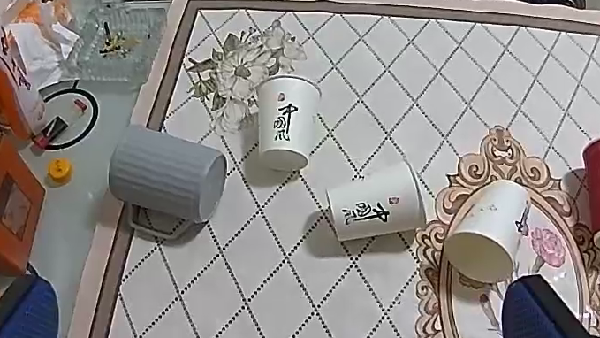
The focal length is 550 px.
I'd like the real length of the grey ribbed cup located at (162, 172), please. [centimeters] Reply in plain English.
Answer: Maybe 11.7 centimetres.
How long is the white paper cup located at (289, 100) in actual size in centimeters? Reply in plain English.
Answer: Estimated 10.3 centimetres.
How wide do my fingers need to spread to hold the white paper cup located at (289, 100) in centimeters? Reply in plain English.
Answer: That'd be about 6.2 centimetres.
How wide is the grey ribbed cup located at (162, 172) where the fingers would close on it in centimeters? Reply in plain English.
Answer: Maybe 7.6 centimetres.
What distance is the white paper cup located at (289, 100) from the camera at in centimeters? Reply in plain English.
Answer: Estimated at 57.9 centimetres.
